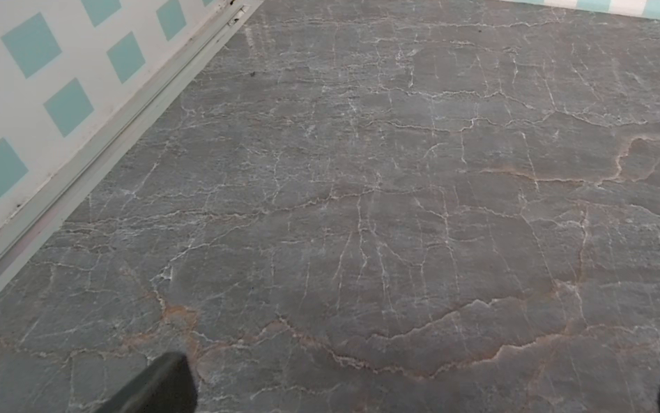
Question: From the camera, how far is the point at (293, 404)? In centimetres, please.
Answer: From the viewpoint of this photo, the point at (293, 404) is 21.0 cm away.

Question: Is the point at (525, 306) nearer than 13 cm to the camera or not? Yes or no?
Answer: no

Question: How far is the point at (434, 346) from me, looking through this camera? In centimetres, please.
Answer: In camera coordinates, the point at (434, 346) has a depth of 21.2 cm.

